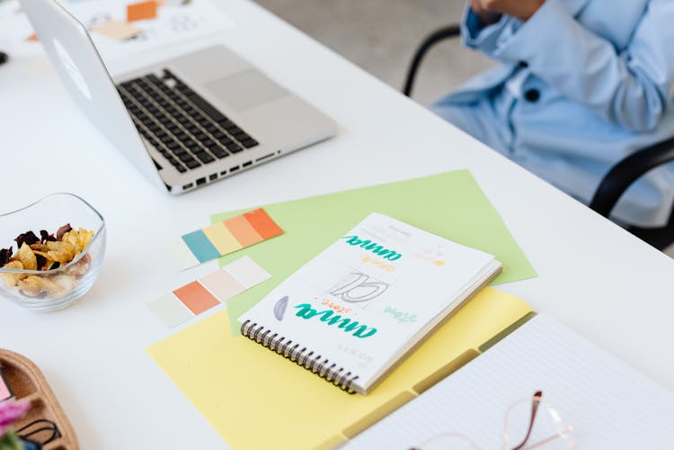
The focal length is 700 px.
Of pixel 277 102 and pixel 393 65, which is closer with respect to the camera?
pixel 277 102

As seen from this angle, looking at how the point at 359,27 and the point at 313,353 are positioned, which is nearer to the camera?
the point at 313,353

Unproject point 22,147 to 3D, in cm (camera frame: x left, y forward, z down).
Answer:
(46, 103, -11)

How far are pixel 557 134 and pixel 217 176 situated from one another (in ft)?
2.16

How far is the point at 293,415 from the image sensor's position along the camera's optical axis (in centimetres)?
63

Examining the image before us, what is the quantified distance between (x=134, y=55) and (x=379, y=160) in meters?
0.54

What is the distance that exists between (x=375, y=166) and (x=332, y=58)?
0.35 metres

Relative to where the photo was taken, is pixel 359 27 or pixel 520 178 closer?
pixel 520 178

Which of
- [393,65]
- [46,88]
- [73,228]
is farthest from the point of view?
[393,65]

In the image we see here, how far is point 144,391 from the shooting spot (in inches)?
26.2

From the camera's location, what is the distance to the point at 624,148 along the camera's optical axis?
47.2 inches

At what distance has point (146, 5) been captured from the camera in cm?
139

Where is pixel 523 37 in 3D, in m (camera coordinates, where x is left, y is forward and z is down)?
(-0.30, 1.14, -0.31)

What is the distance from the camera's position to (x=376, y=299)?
73cm

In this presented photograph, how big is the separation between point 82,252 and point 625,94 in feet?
2.89

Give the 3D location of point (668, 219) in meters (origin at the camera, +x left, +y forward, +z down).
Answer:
(-0.57, 1.20, -0.01)

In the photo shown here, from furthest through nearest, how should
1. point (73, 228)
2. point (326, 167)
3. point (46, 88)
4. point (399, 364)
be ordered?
point (46, 88)
point (326, 167)
point (73, 228)
point (399, 364)

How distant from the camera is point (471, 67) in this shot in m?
2.74

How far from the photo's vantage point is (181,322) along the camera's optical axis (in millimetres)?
736

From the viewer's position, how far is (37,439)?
61cm

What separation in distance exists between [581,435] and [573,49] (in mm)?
728

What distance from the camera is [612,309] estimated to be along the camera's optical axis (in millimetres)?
729

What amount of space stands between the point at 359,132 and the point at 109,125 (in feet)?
1.16
